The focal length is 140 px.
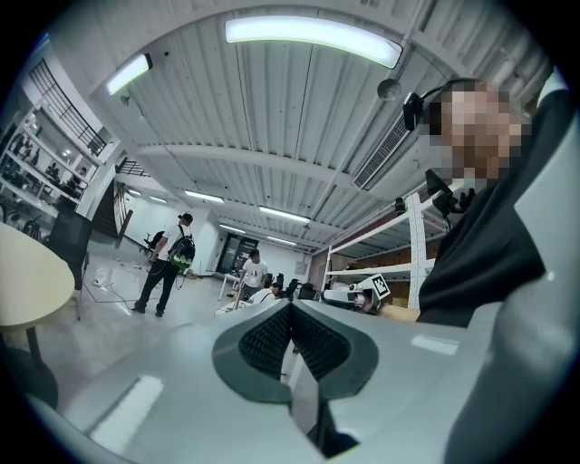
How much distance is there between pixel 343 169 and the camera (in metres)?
2.000

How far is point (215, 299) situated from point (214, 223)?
11.195 feet

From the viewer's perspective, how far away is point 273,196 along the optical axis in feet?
10.971

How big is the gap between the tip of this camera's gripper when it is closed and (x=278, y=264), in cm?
554.0

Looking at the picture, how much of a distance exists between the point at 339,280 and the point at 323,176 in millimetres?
2243

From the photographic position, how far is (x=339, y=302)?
0.299 m

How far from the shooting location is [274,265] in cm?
545.1

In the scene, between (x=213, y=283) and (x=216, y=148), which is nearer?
(x=216, y=148)

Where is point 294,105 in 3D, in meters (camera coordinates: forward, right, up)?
(1.259, 0.049, 1.454)

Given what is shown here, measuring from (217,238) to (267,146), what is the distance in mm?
5331

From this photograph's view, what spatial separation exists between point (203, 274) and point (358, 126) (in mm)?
7019

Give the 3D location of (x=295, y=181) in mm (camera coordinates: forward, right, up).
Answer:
(2600, 118, 967)

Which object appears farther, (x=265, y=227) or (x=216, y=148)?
(x=265, y=227)

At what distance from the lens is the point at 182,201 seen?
15.526ft

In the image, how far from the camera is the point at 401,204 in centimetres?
113.7

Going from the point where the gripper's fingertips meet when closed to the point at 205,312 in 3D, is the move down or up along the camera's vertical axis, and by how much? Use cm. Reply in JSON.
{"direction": "down", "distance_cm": 174.9}

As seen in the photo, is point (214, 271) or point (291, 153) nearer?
point (291, 153)

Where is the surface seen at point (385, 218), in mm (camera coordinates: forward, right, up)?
(2203, 1748, 218)

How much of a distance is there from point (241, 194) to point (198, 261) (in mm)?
3678

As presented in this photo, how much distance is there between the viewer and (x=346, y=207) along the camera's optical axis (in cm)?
296.9

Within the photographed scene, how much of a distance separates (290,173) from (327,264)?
1.939m

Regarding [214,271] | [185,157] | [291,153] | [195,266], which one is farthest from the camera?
[214,271]

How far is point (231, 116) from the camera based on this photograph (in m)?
1.485

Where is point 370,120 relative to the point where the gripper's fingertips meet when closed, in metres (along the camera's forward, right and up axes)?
(0.997, 0.856, 1.247)

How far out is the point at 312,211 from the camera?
140.84 inches

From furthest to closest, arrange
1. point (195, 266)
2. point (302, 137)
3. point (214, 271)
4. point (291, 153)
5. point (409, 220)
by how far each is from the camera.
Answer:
point (214, 271) → point (195, 266) → point (291, 153) → point (302, 137) → point (409, 220)

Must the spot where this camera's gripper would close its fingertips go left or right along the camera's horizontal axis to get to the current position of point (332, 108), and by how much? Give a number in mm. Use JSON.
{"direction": "right", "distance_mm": 462}
